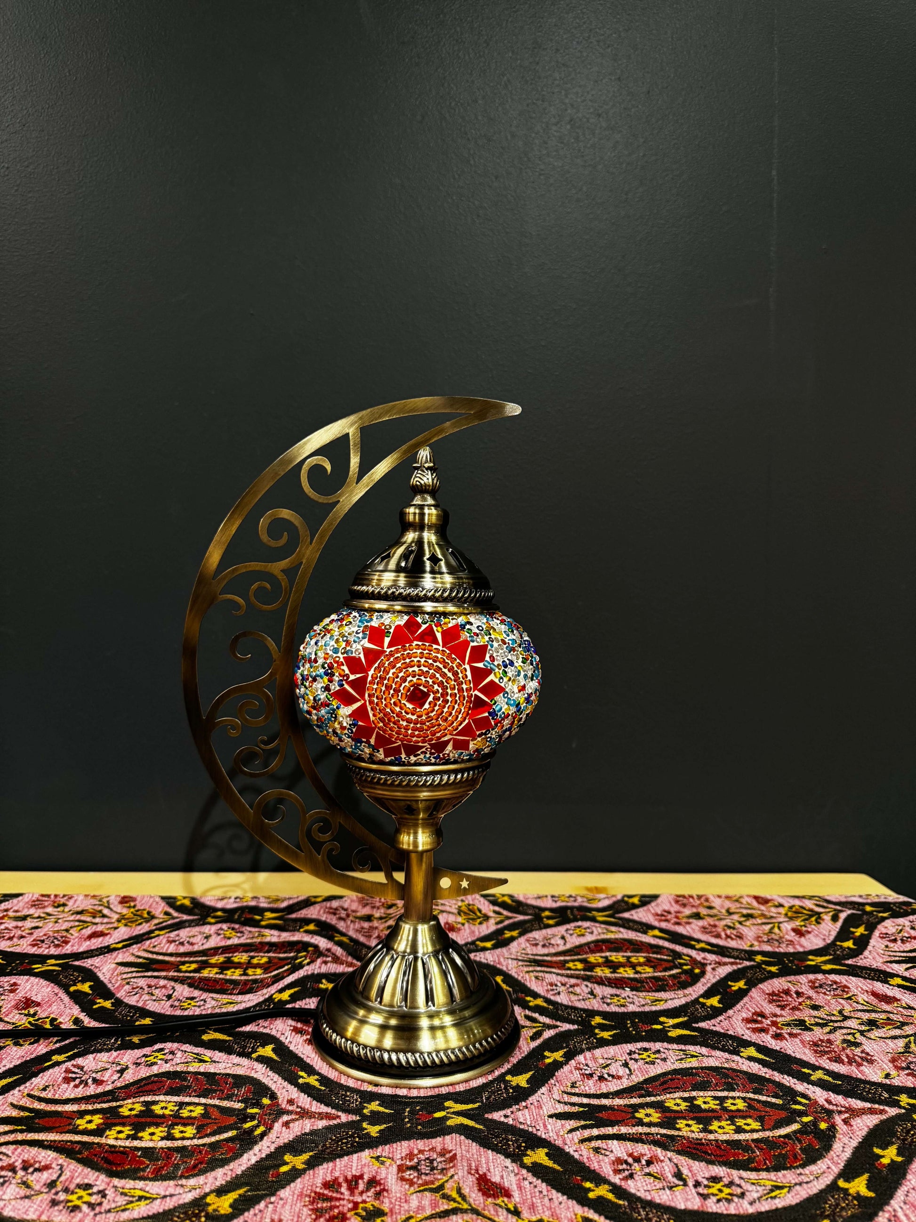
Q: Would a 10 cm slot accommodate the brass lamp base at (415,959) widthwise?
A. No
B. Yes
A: B. Yes
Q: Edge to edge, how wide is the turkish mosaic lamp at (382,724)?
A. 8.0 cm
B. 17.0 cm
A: B. 17.0 cm
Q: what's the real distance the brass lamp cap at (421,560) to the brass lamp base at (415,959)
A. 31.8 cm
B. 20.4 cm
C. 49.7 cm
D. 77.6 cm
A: B. 20.4 cm
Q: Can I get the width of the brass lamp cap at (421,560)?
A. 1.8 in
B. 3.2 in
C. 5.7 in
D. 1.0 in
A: B. 3.2 in
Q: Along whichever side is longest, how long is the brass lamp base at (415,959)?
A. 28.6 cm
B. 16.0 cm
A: B. 16.0 cm
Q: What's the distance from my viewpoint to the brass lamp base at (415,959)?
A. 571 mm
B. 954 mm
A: A. 571 mm
